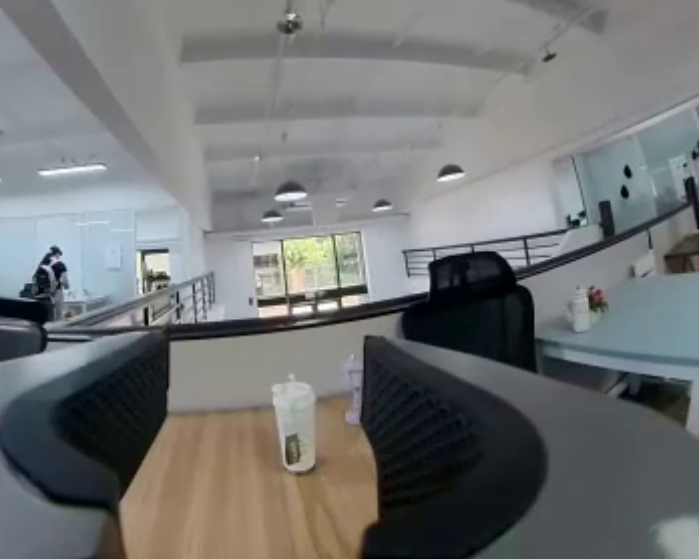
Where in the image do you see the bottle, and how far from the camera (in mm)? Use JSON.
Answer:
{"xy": [296, 423], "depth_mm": 621}

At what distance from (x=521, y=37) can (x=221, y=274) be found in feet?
22.115

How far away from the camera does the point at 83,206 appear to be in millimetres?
4043

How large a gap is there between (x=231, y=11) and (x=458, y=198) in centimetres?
589.2

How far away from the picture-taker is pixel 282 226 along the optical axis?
20.405 ft

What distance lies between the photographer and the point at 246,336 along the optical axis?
975 mm

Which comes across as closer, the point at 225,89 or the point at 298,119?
the point at 225,89

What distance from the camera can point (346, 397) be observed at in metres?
1.056

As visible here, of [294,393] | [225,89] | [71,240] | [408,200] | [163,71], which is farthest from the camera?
[408,200]

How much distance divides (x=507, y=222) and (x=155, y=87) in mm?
6234

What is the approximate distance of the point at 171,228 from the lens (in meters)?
4.861

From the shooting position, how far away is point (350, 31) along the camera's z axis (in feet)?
9.674

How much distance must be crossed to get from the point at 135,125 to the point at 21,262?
16.594 feet

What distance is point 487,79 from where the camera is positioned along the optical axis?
15.262ft

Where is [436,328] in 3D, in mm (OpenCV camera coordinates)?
(307, 176, 1126)

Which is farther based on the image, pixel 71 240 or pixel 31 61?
pixel 71 240

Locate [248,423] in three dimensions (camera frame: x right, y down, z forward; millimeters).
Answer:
(-279, 445, 883)

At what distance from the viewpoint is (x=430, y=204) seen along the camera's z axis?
708.3 cm
